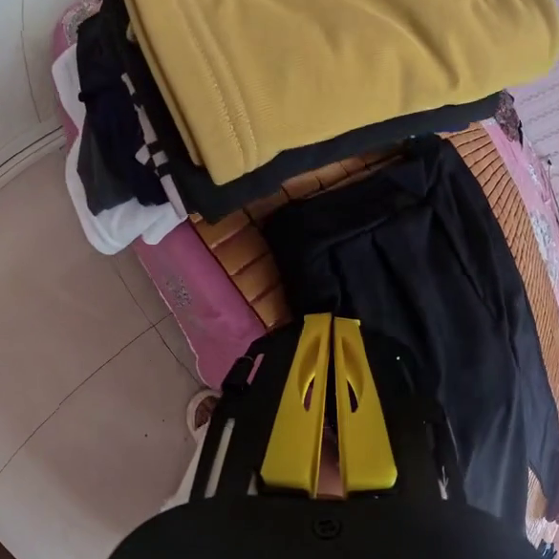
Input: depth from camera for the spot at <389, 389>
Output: 75 millimeters.
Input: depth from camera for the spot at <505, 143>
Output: 660 millimeters.
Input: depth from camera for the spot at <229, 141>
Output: 102 millimeters.
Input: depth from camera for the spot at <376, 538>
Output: 34 millimeters.
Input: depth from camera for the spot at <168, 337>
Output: 623 millimeters.
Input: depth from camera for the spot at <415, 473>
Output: 49 millimeters.
